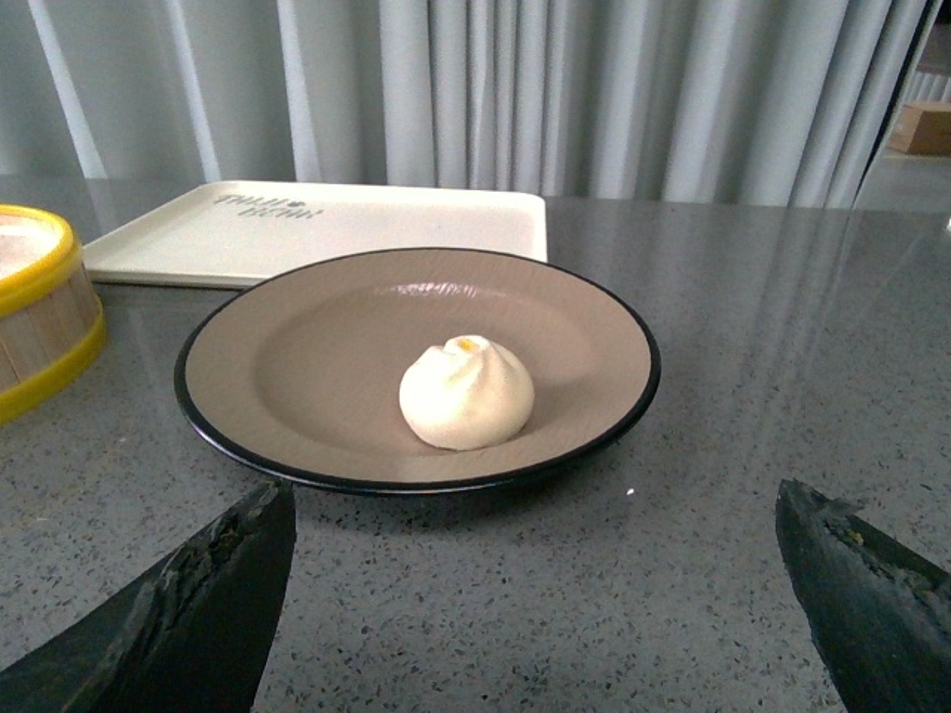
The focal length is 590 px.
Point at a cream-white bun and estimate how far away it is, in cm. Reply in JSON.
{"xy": [467, 392], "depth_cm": 23.7}
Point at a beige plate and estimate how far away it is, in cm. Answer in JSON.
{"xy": [296, 349], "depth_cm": 31.9}
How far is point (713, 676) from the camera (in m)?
0.193
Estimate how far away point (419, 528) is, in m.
0.247
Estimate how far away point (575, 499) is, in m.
0.263
